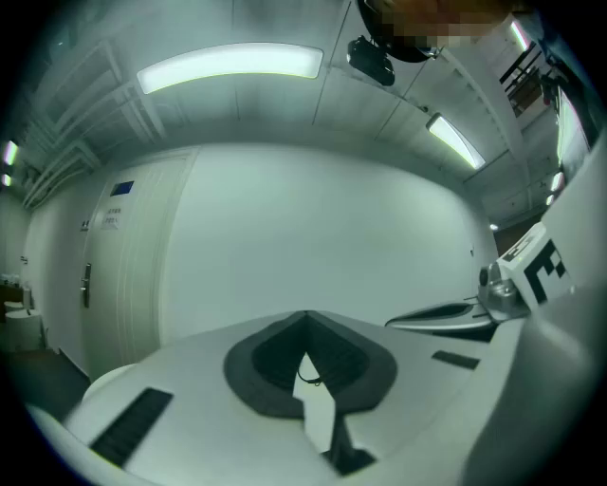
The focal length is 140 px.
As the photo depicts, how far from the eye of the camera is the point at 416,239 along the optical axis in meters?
0.986

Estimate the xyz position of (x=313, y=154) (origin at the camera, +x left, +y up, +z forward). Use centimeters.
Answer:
(-7.3, 68.6, 100.3)

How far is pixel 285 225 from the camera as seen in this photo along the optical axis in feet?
2.568

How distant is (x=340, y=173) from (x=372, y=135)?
2.698 ft

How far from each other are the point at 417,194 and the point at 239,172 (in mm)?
1616

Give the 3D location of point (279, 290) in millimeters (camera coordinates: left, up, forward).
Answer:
(121, -236, 676)

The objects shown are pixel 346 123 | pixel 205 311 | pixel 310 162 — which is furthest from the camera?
pixel 346 123

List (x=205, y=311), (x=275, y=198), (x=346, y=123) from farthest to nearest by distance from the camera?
(x=346, y=123), (x=275, y=198), (x=205, y=311)

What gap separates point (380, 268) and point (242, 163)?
1130 mm

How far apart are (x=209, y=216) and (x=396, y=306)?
1244 mm

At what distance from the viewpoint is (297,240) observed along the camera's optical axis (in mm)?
771

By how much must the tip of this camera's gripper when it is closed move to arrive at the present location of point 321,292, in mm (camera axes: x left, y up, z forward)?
(-80, -205, 605)

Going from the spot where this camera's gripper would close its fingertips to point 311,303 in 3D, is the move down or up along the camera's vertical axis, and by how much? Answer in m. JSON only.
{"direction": "down", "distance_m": 0.252}

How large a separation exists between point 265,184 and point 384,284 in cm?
96.5

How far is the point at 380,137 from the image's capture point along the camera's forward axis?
1252 mm

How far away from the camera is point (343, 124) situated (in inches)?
45.11

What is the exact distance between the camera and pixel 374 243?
2.856 feet

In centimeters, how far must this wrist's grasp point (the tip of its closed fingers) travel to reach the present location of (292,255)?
63.5

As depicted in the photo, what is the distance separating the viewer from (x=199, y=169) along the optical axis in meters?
0.763

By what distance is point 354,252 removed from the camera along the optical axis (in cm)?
82.3

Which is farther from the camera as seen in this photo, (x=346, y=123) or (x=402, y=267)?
(x=346, y=123)

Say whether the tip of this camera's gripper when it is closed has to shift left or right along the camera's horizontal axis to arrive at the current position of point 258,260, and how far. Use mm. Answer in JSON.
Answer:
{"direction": "left", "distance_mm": 236}

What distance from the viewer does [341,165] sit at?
103.0cm

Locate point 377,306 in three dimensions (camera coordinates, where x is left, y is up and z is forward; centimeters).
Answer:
(-43.9, -37.6, 75.5)

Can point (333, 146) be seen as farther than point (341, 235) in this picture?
Yes

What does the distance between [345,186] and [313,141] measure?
1.651 feet

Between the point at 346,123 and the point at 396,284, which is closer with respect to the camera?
the point at 396,284
